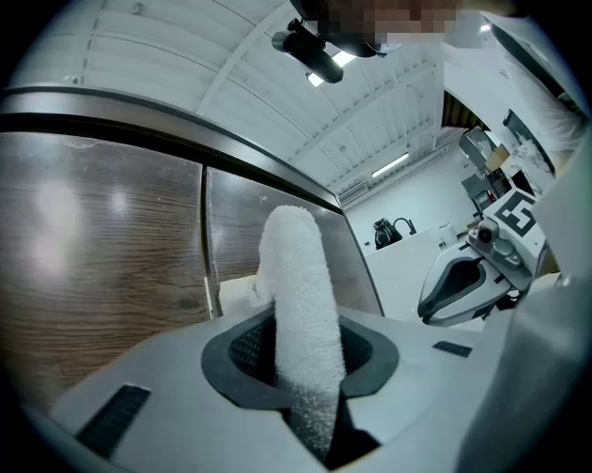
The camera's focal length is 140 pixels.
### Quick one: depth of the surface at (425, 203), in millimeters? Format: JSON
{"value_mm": 3619}

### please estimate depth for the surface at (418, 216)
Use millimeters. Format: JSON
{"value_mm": 3773}

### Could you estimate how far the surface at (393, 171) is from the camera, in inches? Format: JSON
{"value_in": 160.7}

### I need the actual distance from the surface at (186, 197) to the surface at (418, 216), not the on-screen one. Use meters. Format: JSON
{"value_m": 5.539}

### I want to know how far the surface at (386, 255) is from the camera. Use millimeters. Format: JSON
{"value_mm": 1103}

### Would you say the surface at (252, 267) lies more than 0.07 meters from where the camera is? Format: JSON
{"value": true}

